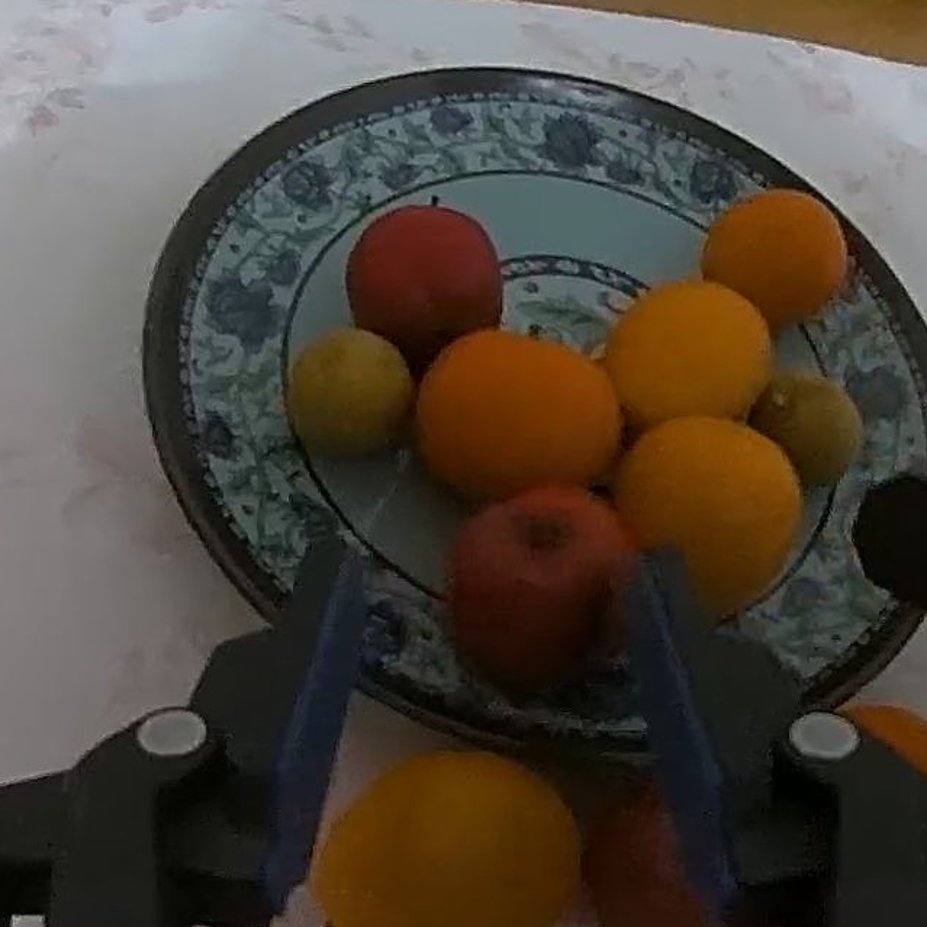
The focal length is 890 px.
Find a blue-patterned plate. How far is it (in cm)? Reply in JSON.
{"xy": [237, 305], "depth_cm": 17.5}
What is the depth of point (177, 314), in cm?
16.3
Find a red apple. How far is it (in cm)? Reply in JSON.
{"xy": [541, 581], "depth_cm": 12.8}
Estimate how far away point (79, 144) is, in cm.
21.2
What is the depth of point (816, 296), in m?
0.189
